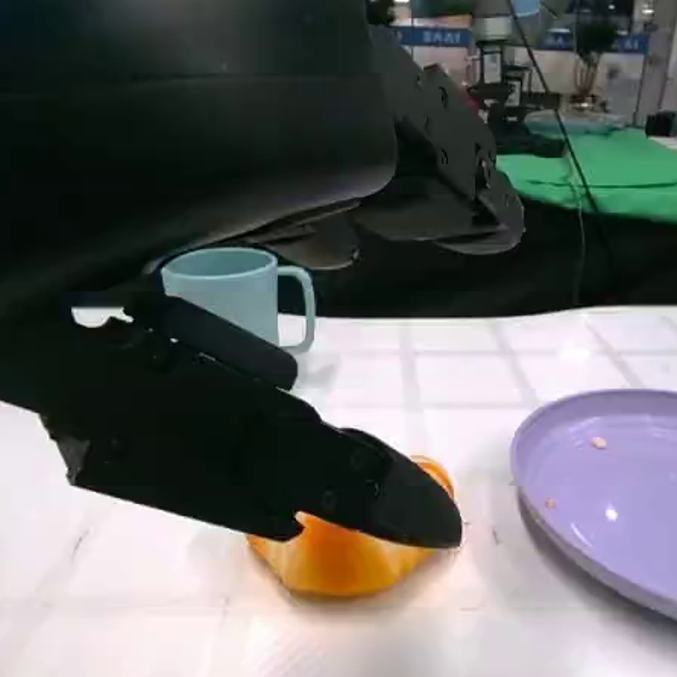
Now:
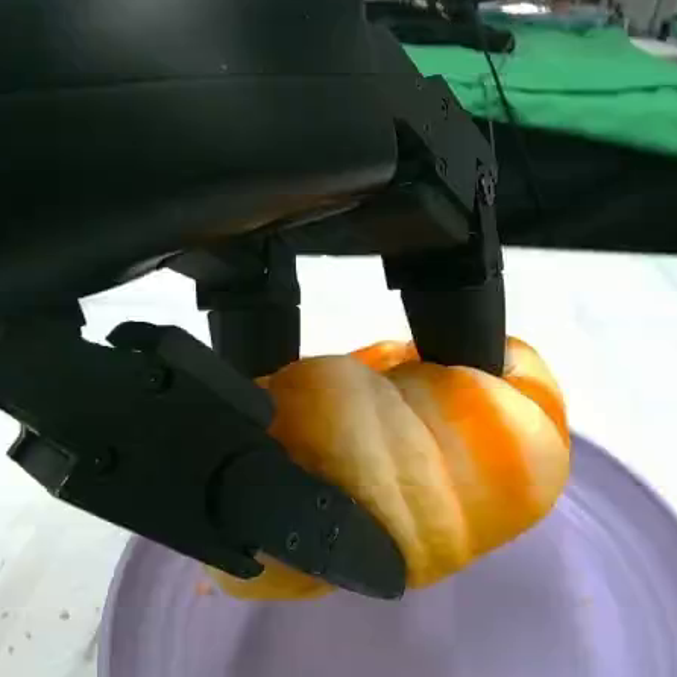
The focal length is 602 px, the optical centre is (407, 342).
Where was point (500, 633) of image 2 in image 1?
out of view
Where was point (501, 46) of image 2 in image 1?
[559, 150]
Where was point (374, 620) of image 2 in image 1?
[658, 519]
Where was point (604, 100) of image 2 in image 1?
[666, 191]
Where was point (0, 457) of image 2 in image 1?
hidden
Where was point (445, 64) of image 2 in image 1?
[529, 169]
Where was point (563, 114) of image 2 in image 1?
[636, 203]
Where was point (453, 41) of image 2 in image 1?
[518, 149]
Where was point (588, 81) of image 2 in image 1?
[646, 176]
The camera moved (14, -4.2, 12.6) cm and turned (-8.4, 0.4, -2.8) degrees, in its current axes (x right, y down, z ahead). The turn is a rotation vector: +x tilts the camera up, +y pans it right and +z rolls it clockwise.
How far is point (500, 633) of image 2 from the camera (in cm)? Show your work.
Same point in image 1: out of view, so can't triangulate
Estimated depth ~ 20.2 cm
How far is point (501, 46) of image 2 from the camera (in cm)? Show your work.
Same point in image 1: (559, 150)
Lens distortion: small
With the camera's turn undone = (559, 150) rotated by (8.4, -0.4, 2.8) degrees = (575, 56)
Parallax in x = 575 - 501 = 74 px
Pixels from centre = 575 - 407 = 168 px
Depth = (focal length * move right - pixels from centre * move ahead) / parallax = (602 * 14 - 168 * 12.6) / 74 = (8428 - 2116.8) / 74 = 6311.2 / 74 = 85.3 cm
